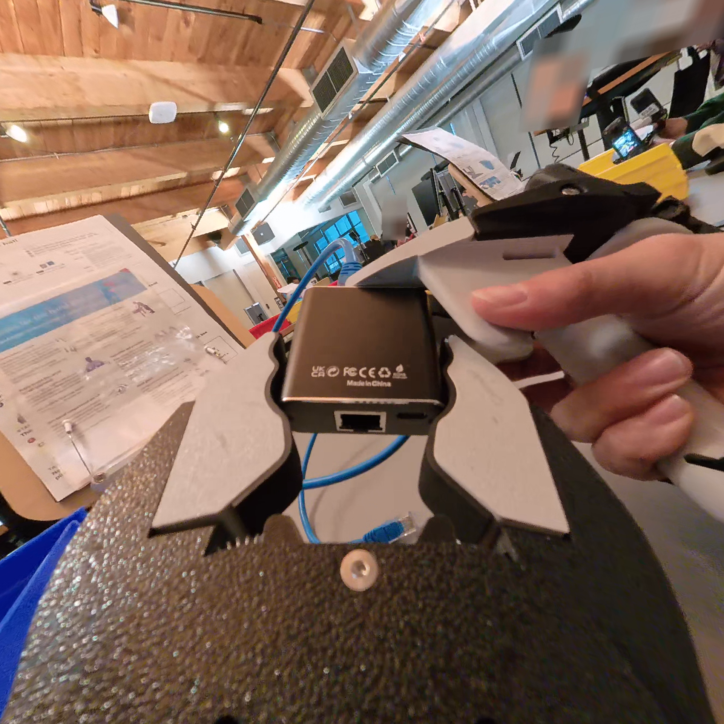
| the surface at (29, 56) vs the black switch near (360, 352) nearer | The black switch near (360, 352). |
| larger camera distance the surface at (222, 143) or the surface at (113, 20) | The surface at (222, 143). |
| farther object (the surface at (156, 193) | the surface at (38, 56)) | The surface at (156, 193). |
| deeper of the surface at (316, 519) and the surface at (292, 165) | The surface at (292, 165). |
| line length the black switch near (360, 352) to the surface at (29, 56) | 4.14 metres. |
